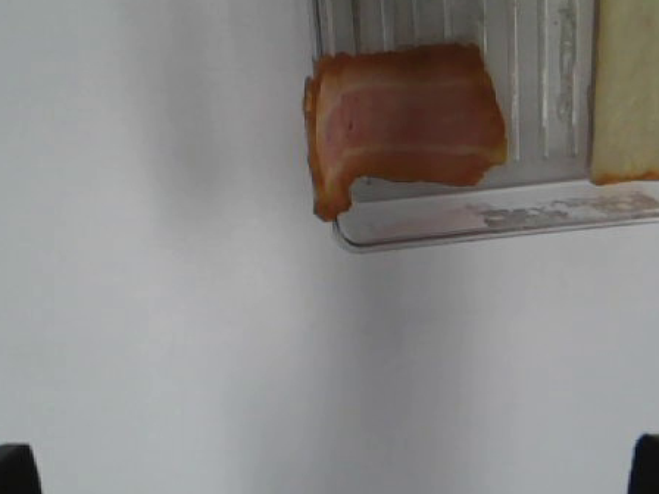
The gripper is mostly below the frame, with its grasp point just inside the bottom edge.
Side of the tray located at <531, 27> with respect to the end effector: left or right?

right

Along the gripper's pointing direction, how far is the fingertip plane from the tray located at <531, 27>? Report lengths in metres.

0.178

